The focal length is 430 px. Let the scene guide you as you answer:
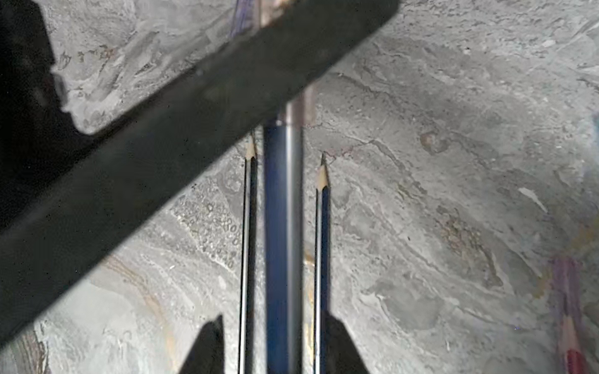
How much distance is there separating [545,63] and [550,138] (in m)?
0.039

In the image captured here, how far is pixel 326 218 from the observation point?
24.0 cm

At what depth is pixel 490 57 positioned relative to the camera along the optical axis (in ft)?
0.763

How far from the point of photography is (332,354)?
8.8 cm

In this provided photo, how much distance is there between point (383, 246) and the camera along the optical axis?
0.231 m

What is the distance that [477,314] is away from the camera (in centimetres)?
21.3

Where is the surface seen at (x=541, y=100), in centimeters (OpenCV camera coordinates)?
(12.4, -4.3, 22.1)

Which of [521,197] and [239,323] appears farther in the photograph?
[239,323]

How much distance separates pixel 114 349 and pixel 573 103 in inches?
11.16

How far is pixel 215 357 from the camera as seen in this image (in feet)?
0.274

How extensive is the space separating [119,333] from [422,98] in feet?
0.728

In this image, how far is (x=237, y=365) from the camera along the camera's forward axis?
84mm

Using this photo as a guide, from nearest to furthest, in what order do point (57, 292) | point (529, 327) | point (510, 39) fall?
point (57, 292), point (529, 327), point (510, 39)

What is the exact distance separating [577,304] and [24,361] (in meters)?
0.314

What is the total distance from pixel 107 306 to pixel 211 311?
7.3 cm

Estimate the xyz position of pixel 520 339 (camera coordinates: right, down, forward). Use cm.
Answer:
(9.6, 6.0, 20.6)

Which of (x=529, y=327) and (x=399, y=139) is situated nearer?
(x=529, y=327)

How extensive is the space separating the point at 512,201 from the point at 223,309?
0.161 metres

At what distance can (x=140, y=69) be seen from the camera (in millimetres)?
311

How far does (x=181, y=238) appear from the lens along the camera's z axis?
269 millimetres

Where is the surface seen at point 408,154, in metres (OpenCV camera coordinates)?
(0.059, -0.018, 0.236)

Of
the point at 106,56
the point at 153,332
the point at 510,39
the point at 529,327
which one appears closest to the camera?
the point at 529,327

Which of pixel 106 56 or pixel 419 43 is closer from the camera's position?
pixel 419 43
